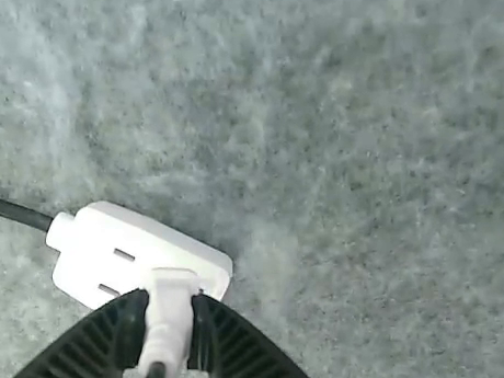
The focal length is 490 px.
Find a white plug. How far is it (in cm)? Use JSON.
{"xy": [170, 293], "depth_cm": 12.4}
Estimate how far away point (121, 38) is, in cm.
15.1
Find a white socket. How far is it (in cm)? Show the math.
Location: (129, 262)
Edge pixels: (58, 257), (210, 247)
Apparent size = √((210 - 58)² + (257 - 247)²) = 152 px
Actual size ≈ 5.0 cm
Depth = focal length × actual size / apparent size = 490 × 5.0 / 152 = 16.1 cm
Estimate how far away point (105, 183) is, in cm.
16.1
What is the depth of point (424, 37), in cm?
14.2
